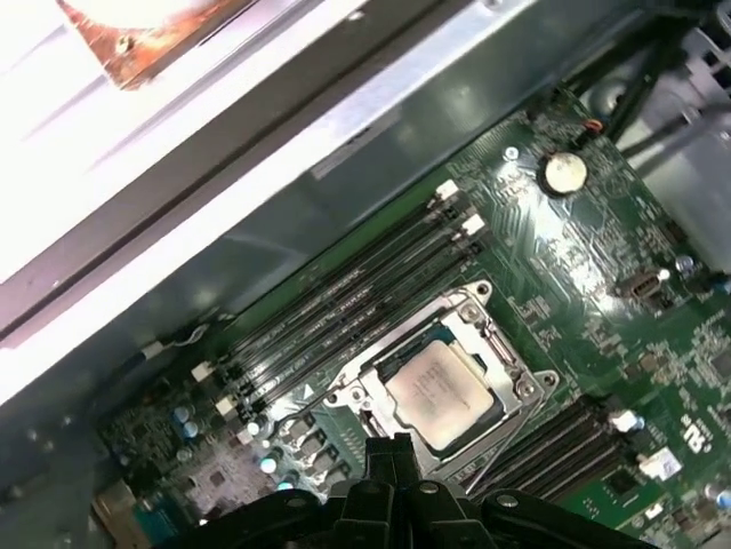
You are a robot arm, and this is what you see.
Question: Has the cpu at (x=442, y=390) got more than 12 centimetres of space between it and the camera? Answer yes or no.
Answer: yes

Question: Estimate the distance between the camera and the spot at (x=71, y=429). I need it in cm. Leave out the unit.
Answer: 19

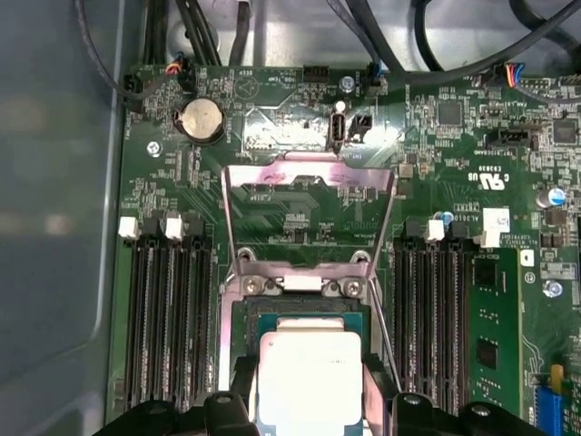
Question: Has the cpu cover at (x=309, y=173) got more than 20 centimetres of space between it and the camera? Answer yes or no.
Answer: no

Question: Estimate the distance between the camera and the spot at (x=404, y=360). I need it in cm. Leave out the unit.
Answer: 17

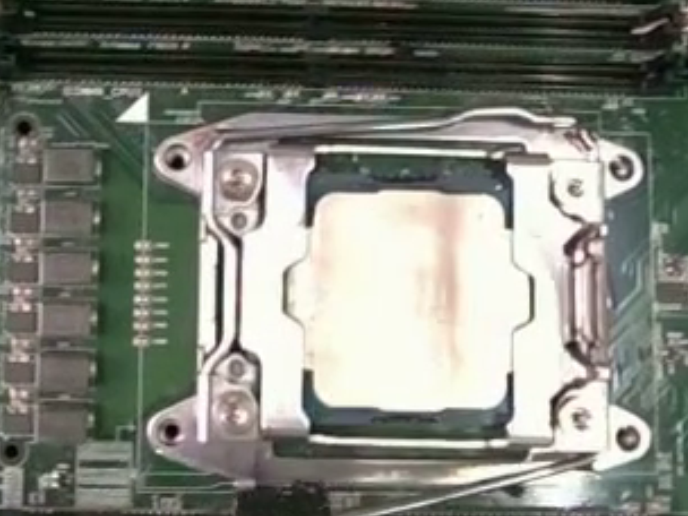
Question: Has the spot at (x=442, y=161) got more than 9 centimetres of space between it and the camera? Answer yes or no.
Answer: yes

Question: Estimate the distance between the camera and the spot at (x=82, y=53). I need it in cm. Leave out the unit.
Answer: 18

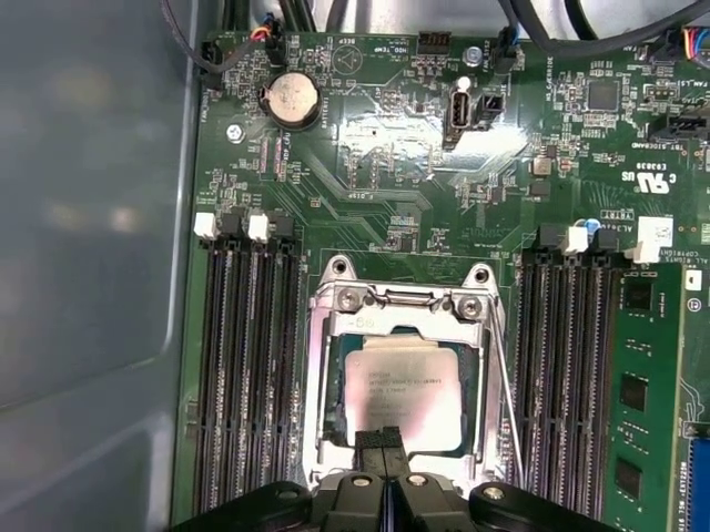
Question: Has the spot at (x=412, y=236) got more than 9 centimetres of space between it and the camera? Answer yes or no.
Answer: yes

Question: Estimate the distance between the camera and the cpu cover at (x=328, y=371). I need it in cm. Leave out the unit.
Answer: 17

